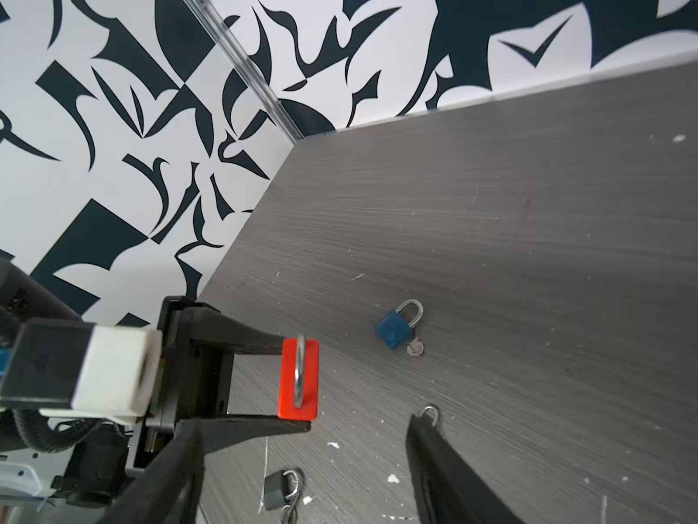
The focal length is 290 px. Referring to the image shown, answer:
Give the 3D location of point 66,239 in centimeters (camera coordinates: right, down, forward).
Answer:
(-58.8, -4.6, 53.3)

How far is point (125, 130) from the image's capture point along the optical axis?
0.581 metres

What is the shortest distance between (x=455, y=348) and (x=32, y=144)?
781mm

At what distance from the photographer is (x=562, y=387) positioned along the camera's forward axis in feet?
0.910

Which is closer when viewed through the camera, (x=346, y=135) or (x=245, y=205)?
(x=346, y=135)

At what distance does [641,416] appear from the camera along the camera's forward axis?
0.815 ft

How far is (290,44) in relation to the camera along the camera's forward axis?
0.644 m

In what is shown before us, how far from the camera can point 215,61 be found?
69.8cm

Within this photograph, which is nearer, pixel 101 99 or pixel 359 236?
pixel 359 236

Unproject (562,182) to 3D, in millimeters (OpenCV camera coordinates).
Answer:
(242, -85, 378)

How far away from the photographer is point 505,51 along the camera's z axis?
48.8 cm

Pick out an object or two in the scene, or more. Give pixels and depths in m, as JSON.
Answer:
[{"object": "blue padlock", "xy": [394, 329], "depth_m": 0.366}, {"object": "red padlock", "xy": [298, 385], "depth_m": 0.151}, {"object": "dark grey padlock", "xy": [276, 490], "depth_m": 0.331}]

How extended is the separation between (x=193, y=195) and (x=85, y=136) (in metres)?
0.238

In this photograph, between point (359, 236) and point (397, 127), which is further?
point (397, 127)

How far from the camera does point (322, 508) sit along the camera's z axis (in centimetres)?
31.1

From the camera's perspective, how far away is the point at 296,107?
798mm

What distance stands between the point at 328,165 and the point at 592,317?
0.533 metres

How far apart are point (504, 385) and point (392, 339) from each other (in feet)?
0.380
